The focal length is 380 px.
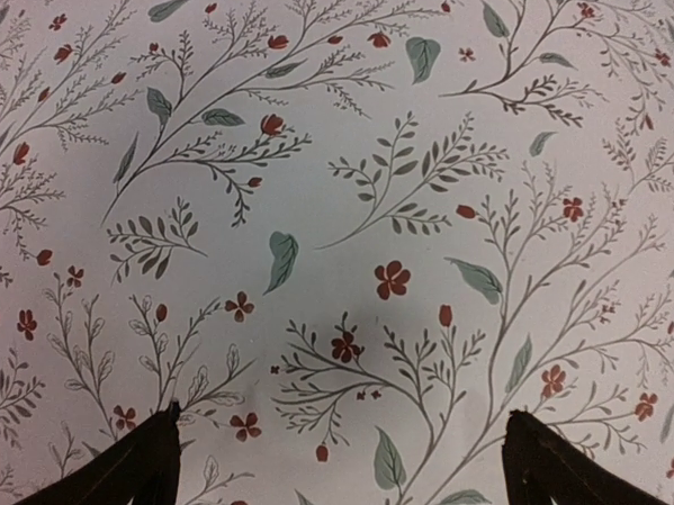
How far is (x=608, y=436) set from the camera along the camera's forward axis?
0.505 ft

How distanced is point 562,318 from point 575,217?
0.053m

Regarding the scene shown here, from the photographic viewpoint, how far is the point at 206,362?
0.161m

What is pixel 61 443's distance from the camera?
153 millimetres

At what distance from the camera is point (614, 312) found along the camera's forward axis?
0.165 metres

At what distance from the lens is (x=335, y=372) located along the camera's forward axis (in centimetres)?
16.1

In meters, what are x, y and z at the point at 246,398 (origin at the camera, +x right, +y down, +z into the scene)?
(-0.040, 0.065, 0.159)

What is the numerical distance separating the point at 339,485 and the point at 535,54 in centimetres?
25.5

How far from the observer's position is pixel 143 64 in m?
0.185

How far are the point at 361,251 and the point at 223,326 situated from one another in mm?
70

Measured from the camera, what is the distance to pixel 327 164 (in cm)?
17.5

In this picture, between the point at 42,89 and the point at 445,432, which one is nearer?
the point at 445,432

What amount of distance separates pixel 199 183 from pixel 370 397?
12.6 centimetres

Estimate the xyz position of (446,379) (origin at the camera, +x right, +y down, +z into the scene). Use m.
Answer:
(0.049, 0.057, 0.160)

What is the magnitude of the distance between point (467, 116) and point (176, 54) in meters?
0.165

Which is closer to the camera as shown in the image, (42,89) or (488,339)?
(488,339)

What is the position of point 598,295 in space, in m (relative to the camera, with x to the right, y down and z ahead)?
(0.135, 0.023, 0.166)

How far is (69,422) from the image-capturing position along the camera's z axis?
0.507 feet

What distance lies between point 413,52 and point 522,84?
0.212ft

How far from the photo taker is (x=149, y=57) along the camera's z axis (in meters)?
0.186
